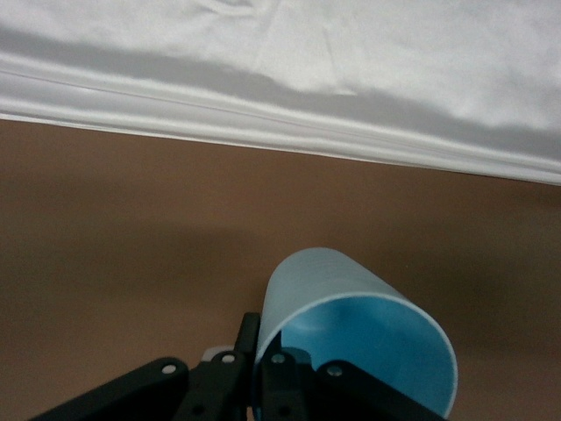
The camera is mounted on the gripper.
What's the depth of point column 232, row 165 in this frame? About 13 inches.
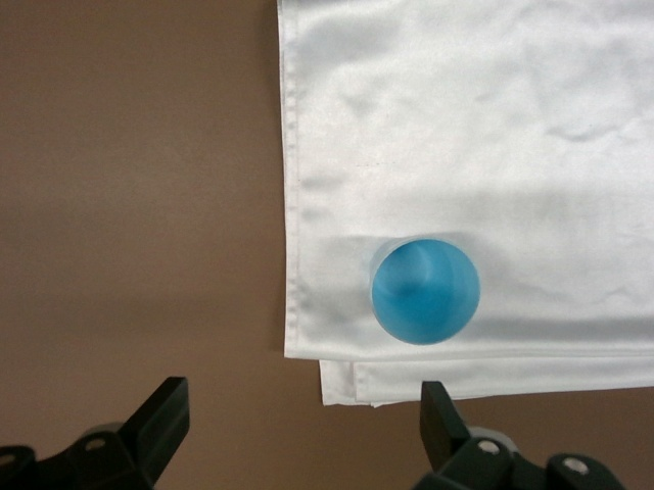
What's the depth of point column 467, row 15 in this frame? About 13 inches.
